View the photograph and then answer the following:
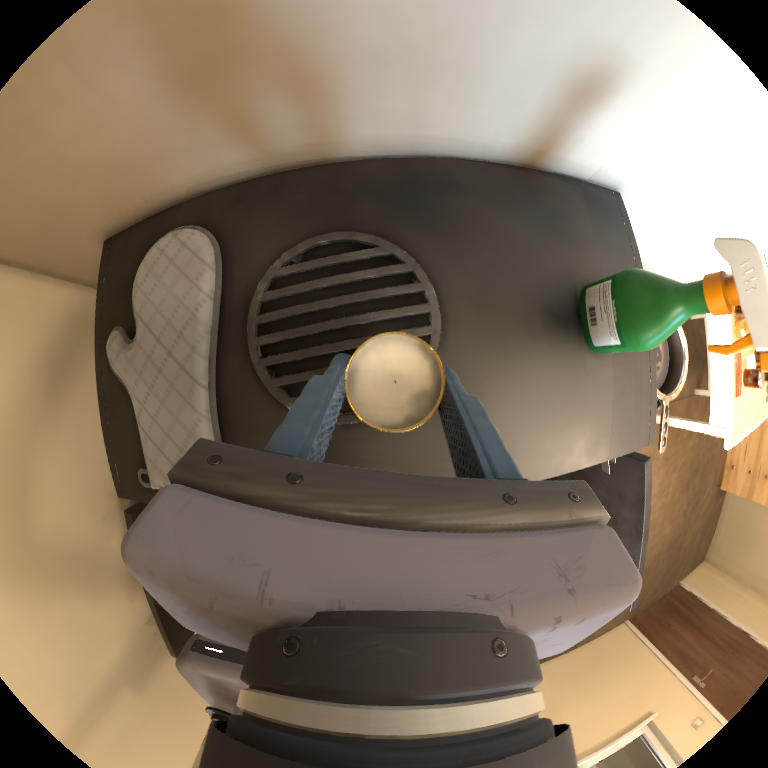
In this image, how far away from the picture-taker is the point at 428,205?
264 mm

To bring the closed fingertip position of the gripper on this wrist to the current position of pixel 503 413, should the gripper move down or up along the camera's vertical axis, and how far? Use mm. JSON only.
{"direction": "down", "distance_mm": 35}

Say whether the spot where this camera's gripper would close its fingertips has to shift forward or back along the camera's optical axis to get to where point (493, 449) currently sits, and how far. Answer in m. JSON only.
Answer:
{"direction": "back", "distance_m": 0.095}

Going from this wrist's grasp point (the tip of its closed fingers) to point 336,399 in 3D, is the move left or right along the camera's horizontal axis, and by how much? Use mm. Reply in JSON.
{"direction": "left", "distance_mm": 32}

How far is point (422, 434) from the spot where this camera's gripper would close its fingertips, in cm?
9.1

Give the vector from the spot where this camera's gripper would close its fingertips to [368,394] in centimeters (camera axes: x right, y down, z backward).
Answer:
(-1.7, 1.2, 2.0)

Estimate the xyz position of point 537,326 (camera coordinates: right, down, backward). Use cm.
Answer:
(16.2, -6.1, -27.4)

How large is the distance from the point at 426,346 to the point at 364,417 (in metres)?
0.061

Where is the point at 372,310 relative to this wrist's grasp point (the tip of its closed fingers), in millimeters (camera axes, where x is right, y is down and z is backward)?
(-18, -64, -60)

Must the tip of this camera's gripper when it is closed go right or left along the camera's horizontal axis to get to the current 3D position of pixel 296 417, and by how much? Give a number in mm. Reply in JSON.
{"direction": "left", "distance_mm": 43}

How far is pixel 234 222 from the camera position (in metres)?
0.259

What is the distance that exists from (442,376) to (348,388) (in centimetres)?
6.1

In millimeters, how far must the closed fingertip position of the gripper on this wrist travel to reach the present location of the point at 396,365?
21

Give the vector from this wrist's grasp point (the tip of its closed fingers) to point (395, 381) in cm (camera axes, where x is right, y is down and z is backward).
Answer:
(0.0, 0.4, 2.7)

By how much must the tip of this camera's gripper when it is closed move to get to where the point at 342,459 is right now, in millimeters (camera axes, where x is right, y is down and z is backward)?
(-47, 79, -67)

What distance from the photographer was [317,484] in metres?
0.069

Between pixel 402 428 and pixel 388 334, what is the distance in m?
0.062

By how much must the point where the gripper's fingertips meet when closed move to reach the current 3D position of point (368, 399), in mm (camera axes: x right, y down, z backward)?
(-17, 16, 19)

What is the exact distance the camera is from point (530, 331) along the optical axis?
27.4 centimetres

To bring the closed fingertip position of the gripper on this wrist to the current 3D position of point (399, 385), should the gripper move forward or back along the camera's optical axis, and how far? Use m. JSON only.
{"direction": "back", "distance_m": 0.019}
